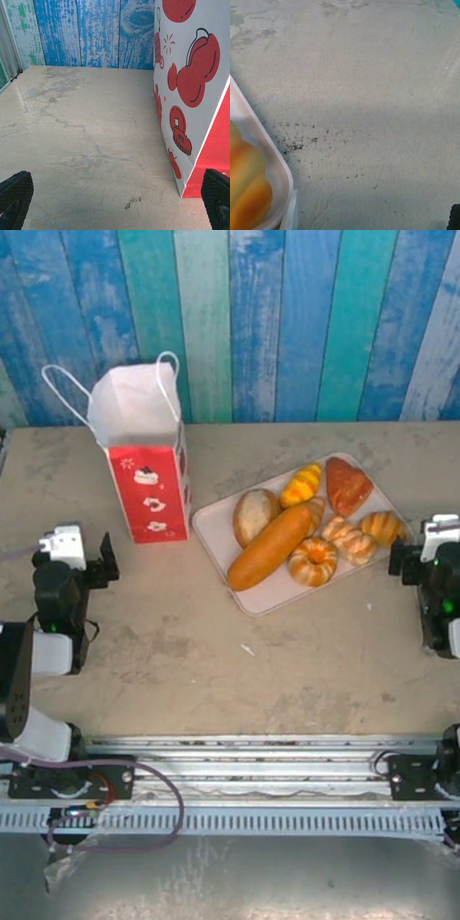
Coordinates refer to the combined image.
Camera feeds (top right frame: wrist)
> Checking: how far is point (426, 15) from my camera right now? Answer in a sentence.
The distance from the camera to point (426, 15) is 41.2 cm.
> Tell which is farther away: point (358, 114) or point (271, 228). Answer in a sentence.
Between point (271, 228) and point (358, 114), the one that lies farther from the camera is point (358, 114).
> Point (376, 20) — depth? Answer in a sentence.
Point (376, 20) lies at roughly 38.0 cm from the camera.
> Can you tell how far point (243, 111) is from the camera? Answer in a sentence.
Measured from the camera, point (243, 111) is 22.7 cm away.
